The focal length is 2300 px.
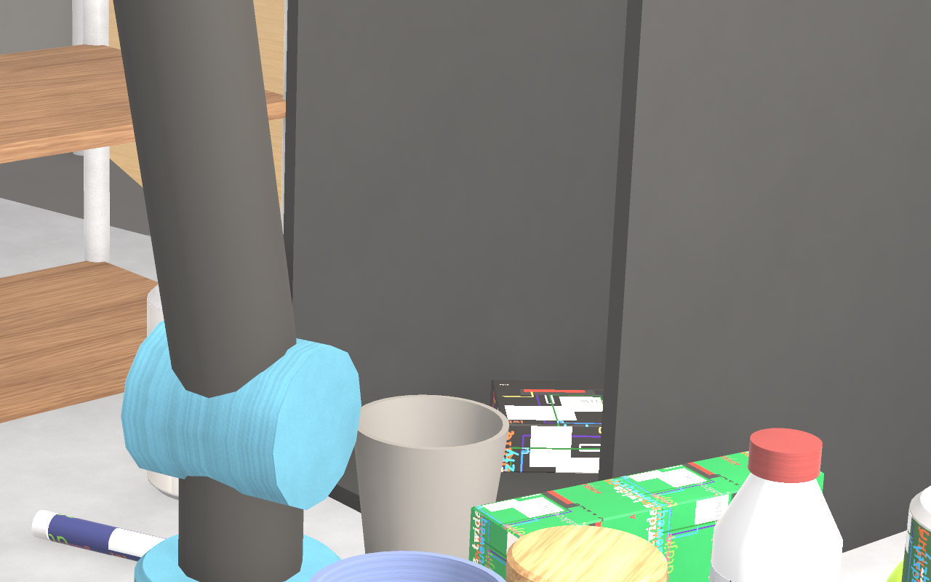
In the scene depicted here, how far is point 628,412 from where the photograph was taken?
1064mm

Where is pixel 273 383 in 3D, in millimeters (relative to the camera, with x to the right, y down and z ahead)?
(-84, 41, 1007)

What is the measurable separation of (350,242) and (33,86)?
29.3 centimetres

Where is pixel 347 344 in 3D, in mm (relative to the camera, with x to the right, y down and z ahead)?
(-66, 30, 1276)

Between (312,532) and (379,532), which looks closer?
(379,532)

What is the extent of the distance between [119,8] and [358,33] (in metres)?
0.301

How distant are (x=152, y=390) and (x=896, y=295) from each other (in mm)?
392

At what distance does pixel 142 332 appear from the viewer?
4.824 feet

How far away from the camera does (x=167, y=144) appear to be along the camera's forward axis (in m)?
0.955

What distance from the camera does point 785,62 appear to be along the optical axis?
3.528ft

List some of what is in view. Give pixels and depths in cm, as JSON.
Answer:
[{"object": "marker", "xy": [92, 535], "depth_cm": 115.7}]

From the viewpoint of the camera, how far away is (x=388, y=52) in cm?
124.3

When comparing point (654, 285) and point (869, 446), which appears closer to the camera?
point (654, 285)

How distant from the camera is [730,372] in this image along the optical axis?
1.105 m

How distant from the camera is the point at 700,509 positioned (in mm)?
1032

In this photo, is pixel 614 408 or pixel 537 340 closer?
pixel 614 408

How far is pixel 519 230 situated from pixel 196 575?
1.208 ft

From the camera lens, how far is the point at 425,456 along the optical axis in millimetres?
1063
